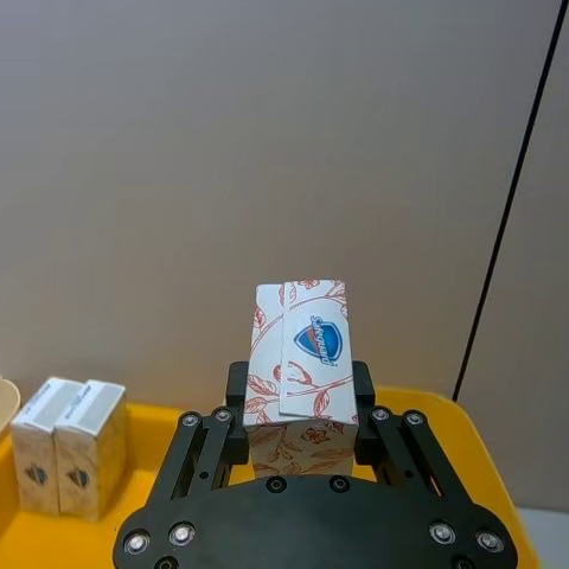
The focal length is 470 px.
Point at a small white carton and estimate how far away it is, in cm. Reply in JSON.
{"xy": [300, 409], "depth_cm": 14.3}
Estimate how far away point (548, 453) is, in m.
0.414
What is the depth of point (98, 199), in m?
0.357
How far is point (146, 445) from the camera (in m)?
0.433
